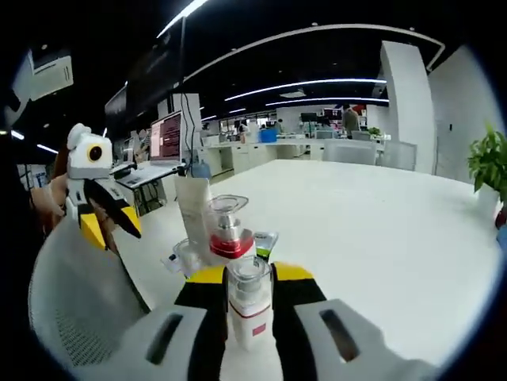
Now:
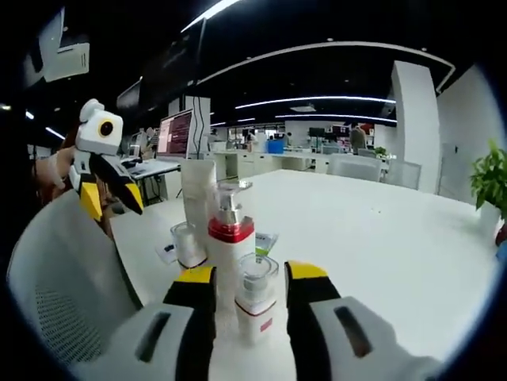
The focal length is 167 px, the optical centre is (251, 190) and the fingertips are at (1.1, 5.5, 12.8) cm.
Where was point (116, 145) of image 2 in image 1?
[107, 168]
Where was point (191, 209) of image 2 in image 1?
[190, 225]
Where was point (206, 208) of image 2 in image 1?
[205, 226]
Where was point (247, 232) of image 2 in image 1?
[247, 246]
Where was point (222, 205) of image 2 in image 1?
[220, 223]
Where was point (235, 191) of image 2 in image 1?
[232, 211]
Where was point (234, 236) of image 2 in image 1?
[235, 253]
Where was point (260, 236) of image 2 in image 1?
[260, 235]
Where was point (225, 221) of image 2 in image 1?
[225, 238]
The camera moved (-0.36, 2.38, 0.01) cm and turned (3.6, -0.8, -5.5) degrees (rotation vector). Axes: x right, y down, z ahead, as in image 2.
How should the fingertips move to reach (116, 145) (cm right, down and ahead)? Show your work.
Match in image 1: (107, 168)
Lens distortion: too large to triangulate
Depth by eye ~ 19.2 cm
Right of the camera ~ -21.4 cm
Down from the camera ~ -7.0 cm
Offset = (right, down, depth) - fingertips = (-21.4, -7.0, 19.2) - (1.1, 5.5, 12.8) = (-22.5, -12.5, 6.4) cm
Would closing now pinch that exact spot? no
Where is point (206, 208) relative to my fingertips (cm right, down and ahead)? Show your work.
Match in image 1: (205, 226)
Lens distortion: small
With the camera's turn undone = (205, 226) rotated by (-3.6, 0.8, 5.5) degrees = (203, 232)
Shift in y = 232 - 208 = 24 px
Pixels from centre = 232 - 190 = 42 px
Depth = (focal length * move down - pixels from centre * move ahead) / shift = (167 * 2.38 - 42 * 0.01) / 24 = (397.46 - 0.42) / 24 = 397.04 / 24 = 16.5 cm
Right of the camera ~ -4.6 cm
Down from the camera ~ 1.9 cm
Offset = (right, down, depth) - fingertips = (-4.6, 1.9, 16.5) - (1.1, 5.5, 12.8) = (-5.7, -3.6, 3.7) cm
Would closing now pinch that exact spot? no
